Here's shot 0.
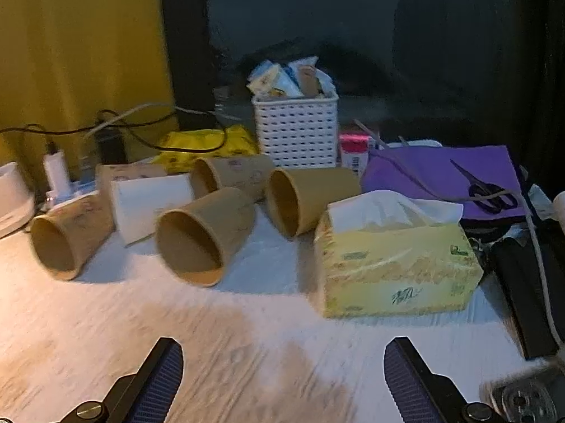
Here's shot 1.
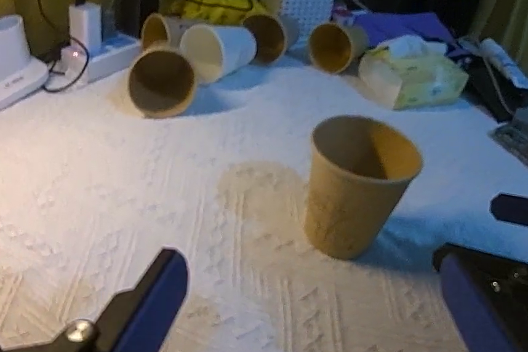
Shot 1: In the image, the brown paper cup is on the right.
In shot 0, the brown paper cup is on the left.
